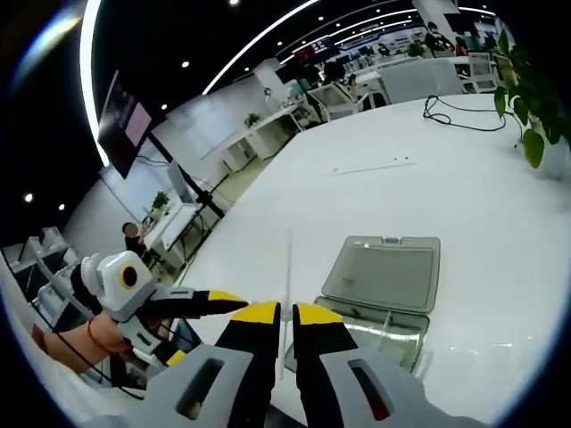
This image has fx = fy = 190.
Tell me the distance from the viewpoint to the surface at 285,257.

The depth is 41.4 centimetres.

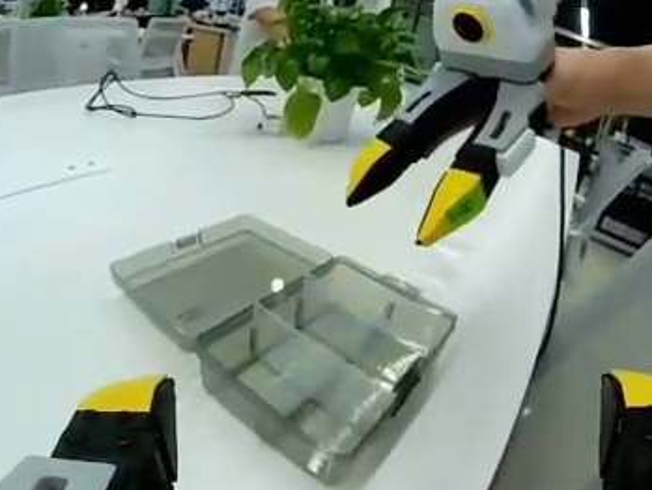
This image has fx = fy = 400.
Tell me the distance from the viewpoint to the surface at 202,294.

The depth is 29.2 centimetres.

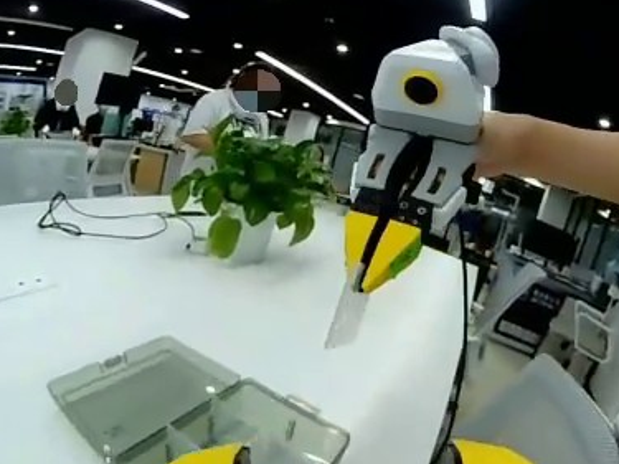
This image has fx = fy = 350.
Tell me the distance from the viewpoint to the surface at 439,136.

The depth is 23.0 centimetres.

